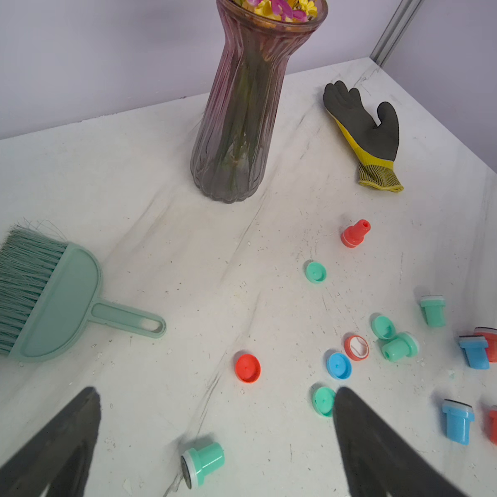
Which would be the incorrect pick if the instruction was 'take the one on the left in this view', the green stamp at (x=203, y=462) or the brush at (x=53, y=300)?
The green stamp

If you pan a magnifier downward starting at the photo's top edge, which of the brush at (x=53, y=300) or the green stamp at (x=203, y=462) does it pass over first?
The brush

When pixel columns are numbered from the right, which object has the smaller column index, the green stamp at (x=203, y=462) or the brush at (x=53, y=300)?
The green stamp

